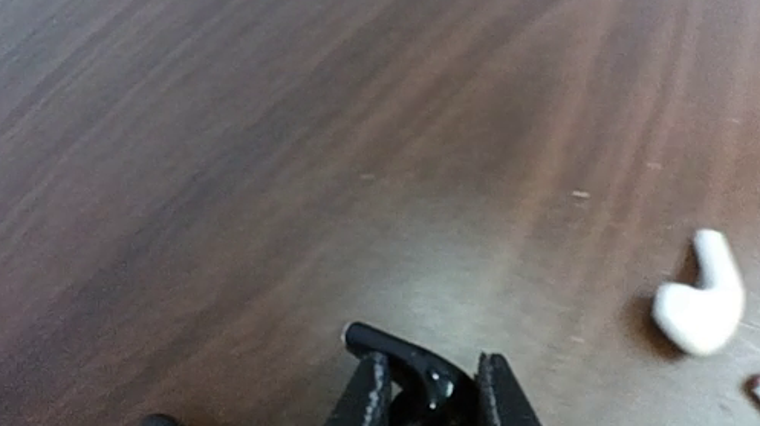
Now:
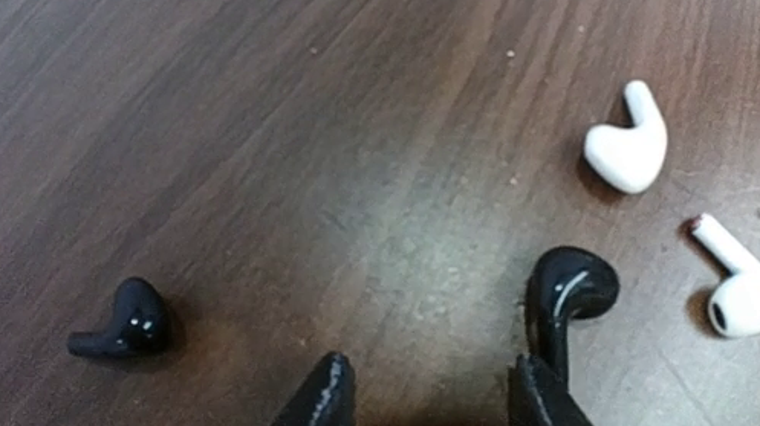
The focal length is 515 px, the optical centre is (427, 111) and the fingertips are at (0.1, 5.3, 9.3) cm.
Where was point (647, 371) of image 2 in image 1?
out of view
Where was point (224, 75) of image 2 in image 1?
[266, 193]
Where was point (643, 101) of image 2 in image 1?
[718, 256]
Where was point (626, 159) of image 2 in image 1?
[697, 323]
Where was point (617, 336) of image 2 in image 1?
out of view
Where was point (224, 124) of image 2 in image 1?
[265, 250]
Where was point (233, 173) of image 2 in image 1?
[274, 307]
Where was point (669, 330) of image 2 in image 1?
out of view
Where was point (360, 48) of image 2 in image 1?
[417, 178]
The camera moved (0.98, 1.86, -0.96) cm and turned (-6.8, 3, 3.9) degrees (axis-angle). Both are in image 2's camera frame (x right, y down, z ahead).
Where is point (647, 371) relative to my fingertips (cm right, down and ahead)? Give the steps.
In image 1: out of view, so can't triangulate
Depth by eye ≈ 9.5 cm
Right of the camera ≈ 4.8 cm
Down from the camera ≈ 5.7 cm
Offset = (right, down, depth) − fingertips = (4.8, 5.7, 9.5) − (0.1, 5.3, 9.3) = (4.7, 0.4, 0.2) cm
Is that point where the fingertips would close? maybe
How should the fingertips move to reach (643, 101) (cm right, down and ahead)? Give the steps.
In image 1: (718, 256)
Lens distortion: too large to triangulate
Depth by eye ≈ 11.8 cm
Right of the camera ≈ 5.2 cm
Down from the camera ≈ -0.2 cm
Offset = (right, down, depth) − fingertips = (5.2, -0.2, 11.8) − (0.1, 5.3, 9.3) = (5.1, -5.5, 2.5) cm
Is that point where the fingertips would close? no
